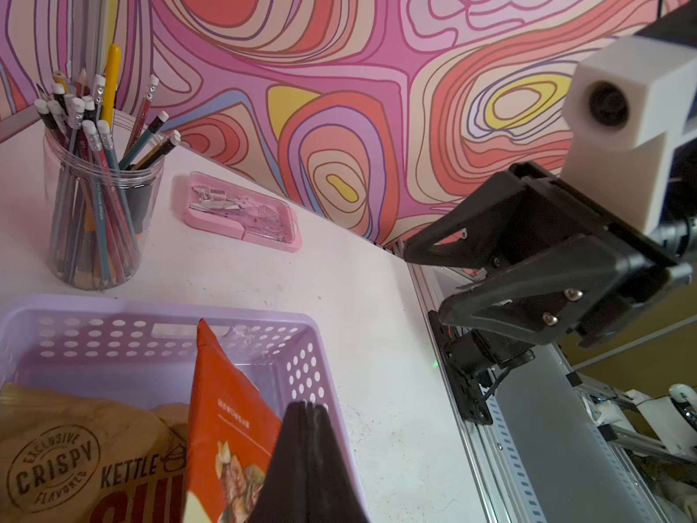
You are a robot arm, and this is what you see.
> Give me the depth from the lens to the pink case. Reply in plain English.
Roughly 428 mm.
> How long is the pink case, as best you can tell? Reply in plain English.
I make the pink case about 190 mm.
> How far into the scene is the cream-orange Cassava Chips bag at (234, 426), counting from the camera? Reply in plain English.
Around 181 mm.
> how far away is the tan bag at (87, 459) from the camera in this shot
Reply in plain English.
It's 192 mm away.
